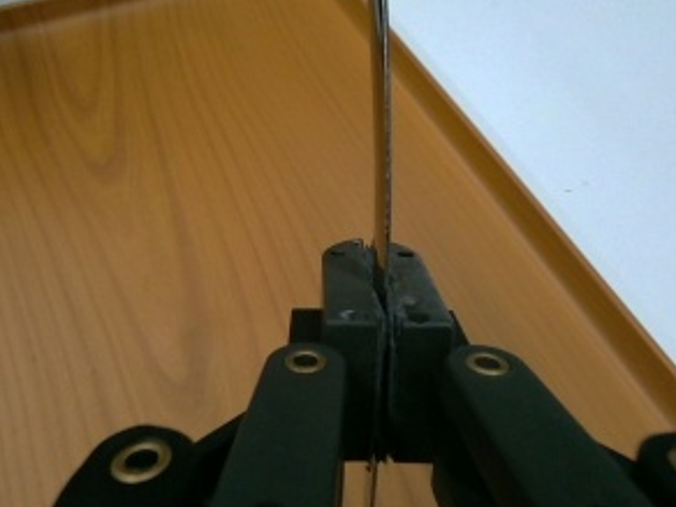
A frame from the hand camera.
Range to the spot at 415,359?

About 0.077m

Distance from the spot at 204,420 to the spot at 45,186?

About 0.117m

Where along the depth axis is the spot at 82,239, counting from the camera?

About 0.186m

how far away is the spot at 45,186 from the camera in this shot

About 0.197m

what depth is the spot at 515,100 at

About 0.242m

